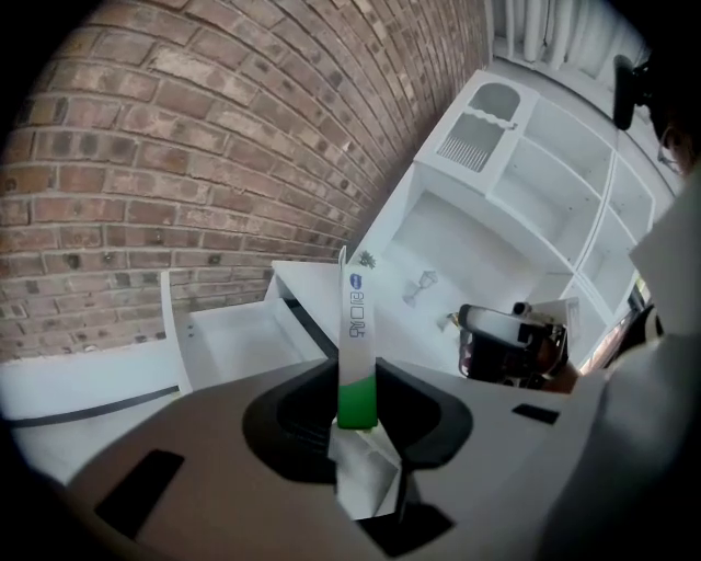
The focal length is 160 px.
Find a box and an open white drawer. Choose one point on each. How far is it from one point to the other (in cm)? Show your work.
Box: pixel (355, 328), depth ≈ 10.4 cm
Open white drawer: pixel (234, 334), depth ≈ 37.9 cm
Offset across the image ≈ 33.9 cm
Depth offset = 37.9 - 10.4 = 27.5 cm
Straight-line distance = sqrt(offset across the image^2 + depth offset^2) = sqrt(33.9^2 + 27.5^2) = 43.7 cm
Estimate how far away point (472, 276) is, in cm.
68.1
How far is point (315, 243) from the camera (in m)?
0.69
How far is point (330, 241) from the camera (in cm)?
74.5
